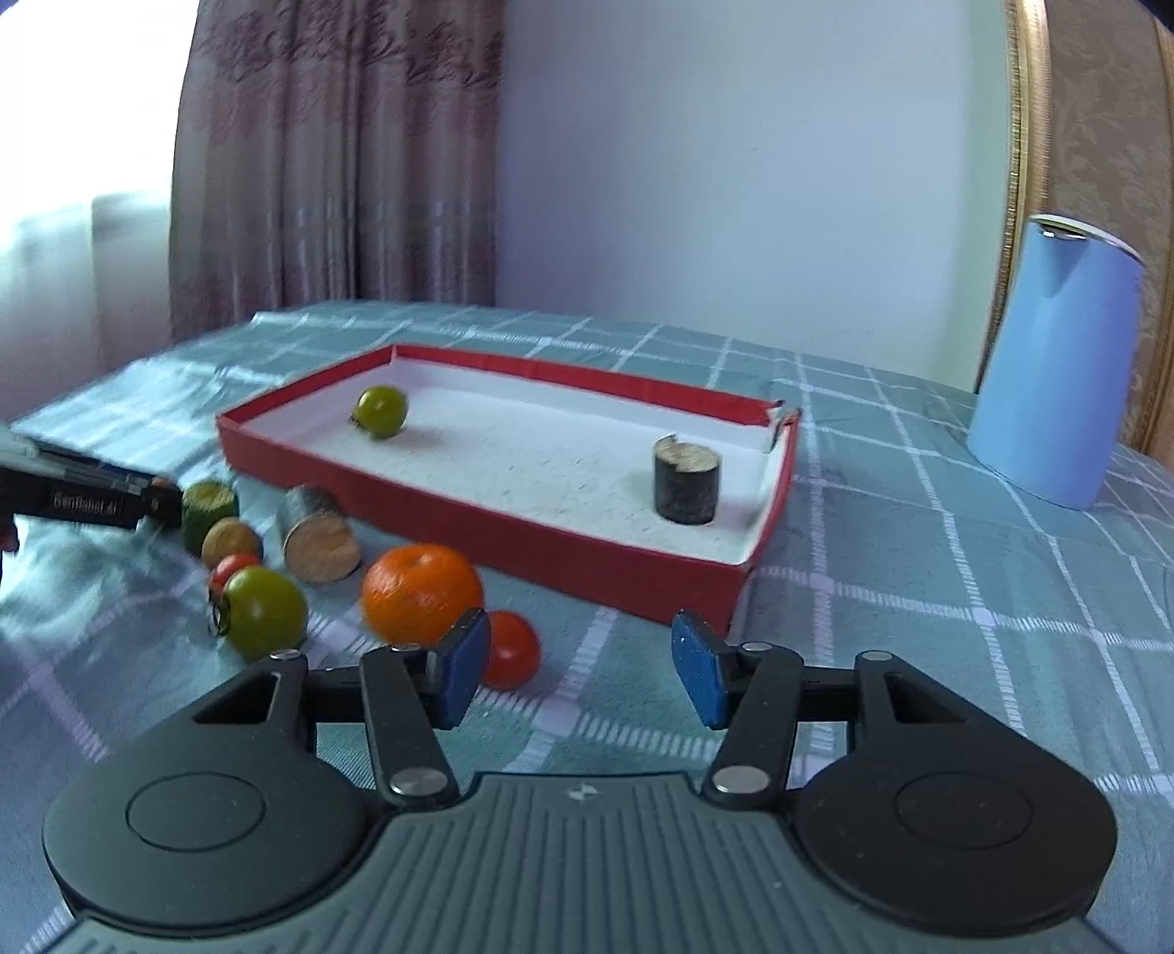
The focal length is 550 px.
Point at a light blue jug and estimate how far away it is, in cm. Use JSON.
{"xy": [1037, 442], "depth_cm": 33.6}
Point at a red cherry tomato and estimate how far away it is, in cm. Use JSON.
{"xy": [515, 650], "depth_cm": 17.6}
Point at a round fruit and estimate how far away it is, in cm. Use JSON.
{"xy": [417, 591], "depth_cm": 18.2}
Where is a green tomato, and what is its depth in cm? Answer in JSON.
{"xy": [263, 614], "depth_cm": 16.6}
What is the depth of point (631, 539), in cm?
26.4
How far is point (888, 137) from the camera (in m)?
0.785
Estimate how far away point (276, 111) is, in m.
0.769
